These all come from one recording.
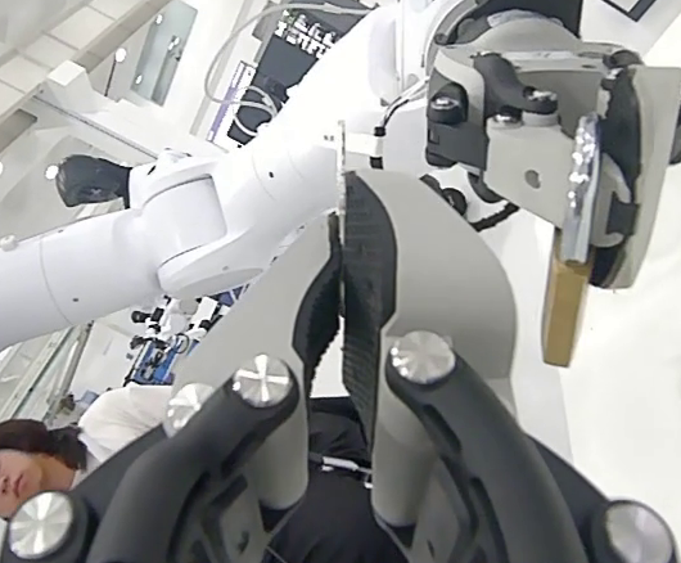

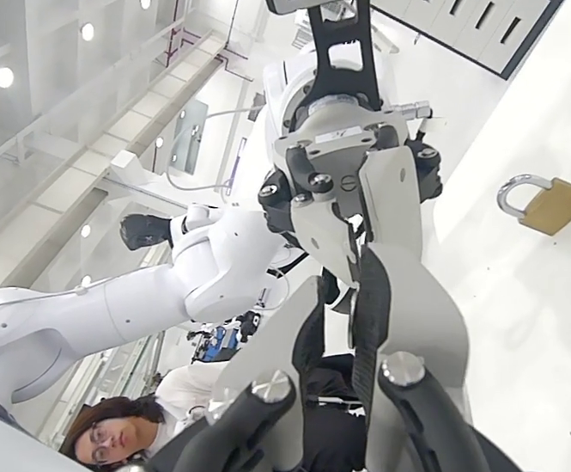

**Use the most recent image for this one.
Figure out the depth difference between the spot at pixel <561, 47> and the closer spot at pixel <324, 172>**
Roughly 20.4 cm

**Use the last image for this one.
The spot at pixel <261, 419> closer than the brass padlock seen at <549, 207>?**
Yes

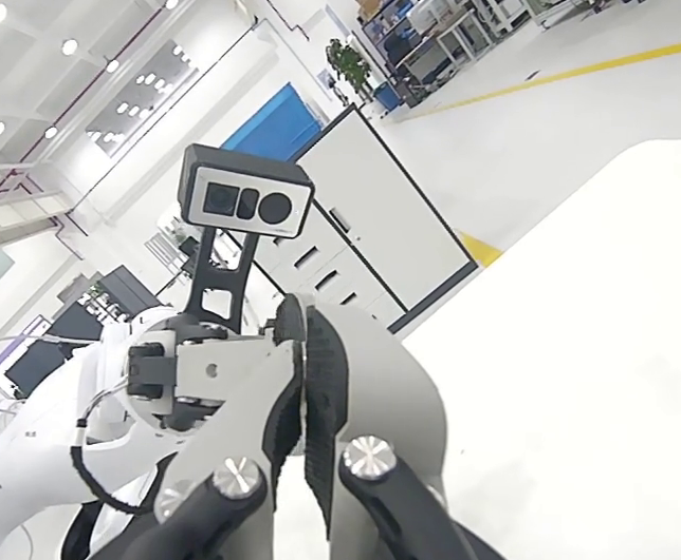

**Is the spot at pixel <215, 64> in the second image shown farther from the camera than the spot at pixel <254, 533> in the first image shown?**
Yes

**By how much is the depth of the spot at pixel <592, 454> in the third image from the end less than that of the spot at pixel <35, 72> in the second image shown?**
385.0 cm

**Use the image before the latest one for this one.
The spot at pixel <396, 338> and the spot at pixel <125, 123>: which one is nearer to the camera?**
The spot at pixel <396, 338>

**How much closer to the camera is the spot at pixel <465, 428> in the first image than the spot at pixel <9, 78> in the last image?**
472.0 cm

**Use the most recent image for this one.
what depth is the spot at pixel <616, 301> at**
Roughly 40.5 cm

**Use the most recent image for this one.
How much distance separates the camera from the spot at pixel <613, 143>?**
Roughly 240.4 cm

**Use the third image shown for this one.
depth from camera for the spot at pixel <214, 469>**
Roughly 8.5 cm

